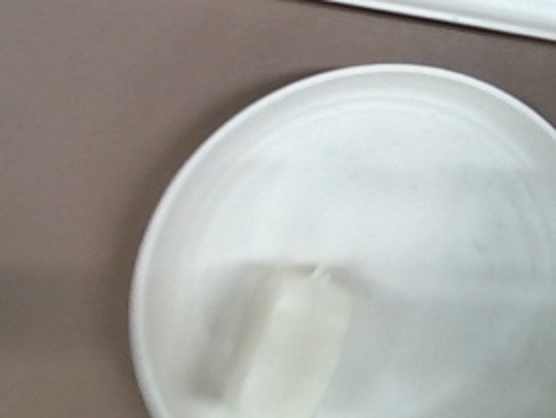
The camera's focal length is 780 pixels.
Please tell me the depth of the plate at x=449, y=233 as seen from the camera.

32.9 cm

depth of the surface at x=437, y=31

31.5 cm

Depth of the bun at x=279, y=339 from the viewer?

32.6 cm

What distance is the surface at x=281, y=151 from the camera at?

30.8 cm

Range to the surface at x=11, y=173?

30.4 cm

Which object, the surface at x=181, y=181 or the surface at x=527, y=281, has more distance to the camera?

The surface at x=527, y=281

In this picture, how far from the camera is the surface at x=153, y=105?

30.6 cm

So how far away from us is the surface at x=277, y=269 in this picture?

32.0 cm

